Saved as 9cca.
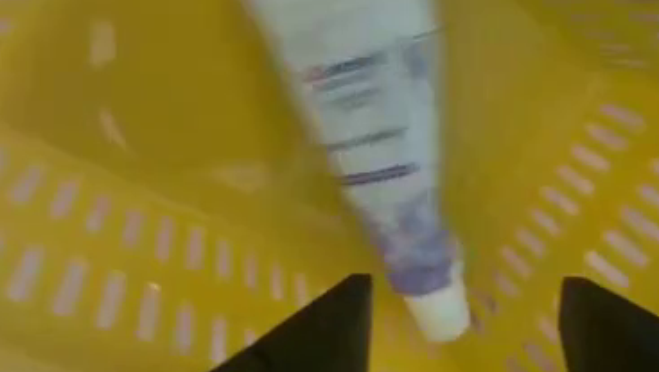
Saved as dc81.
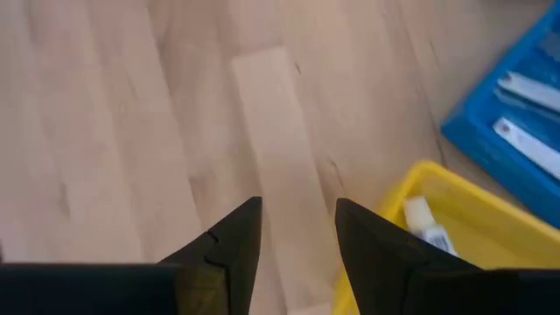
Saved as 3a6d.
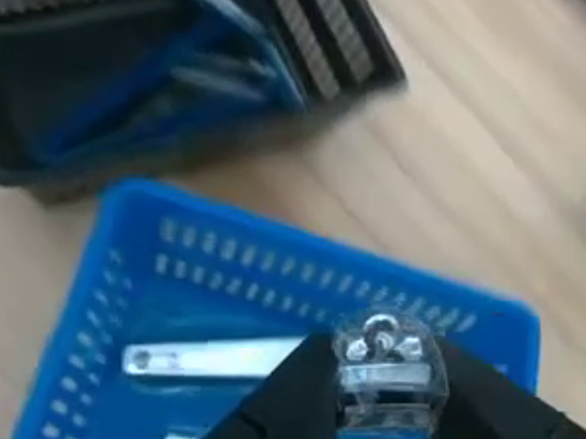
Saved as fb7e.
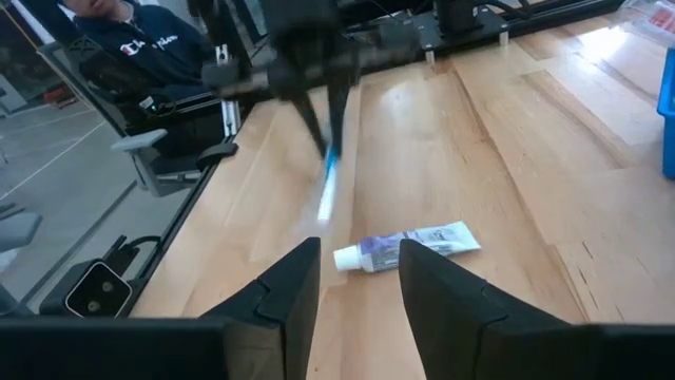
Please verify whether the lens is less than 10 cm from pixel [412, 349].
No
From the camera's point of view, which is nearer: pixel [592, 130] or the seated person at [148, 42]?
Pixel [592, 130]
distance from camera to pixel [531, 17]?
About 50.5 cm
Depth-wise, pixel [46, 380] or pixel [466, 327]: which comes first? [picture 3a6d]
Pixel [46, 380]
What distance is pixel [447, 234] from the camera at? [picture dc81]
About 19.2 cm
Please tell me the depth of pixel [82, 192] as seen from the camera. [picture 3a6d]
About 25.2 cm
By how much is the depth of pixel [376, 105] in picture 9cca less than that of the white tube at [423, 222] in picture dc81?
5.2 cm
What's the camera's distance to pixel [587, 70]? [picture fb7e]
About 38.1 cm
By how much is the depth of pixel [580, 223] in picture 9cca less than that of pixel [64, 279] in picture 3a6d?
9.9 cm
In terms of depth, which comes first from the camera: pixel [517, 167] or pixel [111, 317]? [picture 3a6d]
Pixel [111, 317]
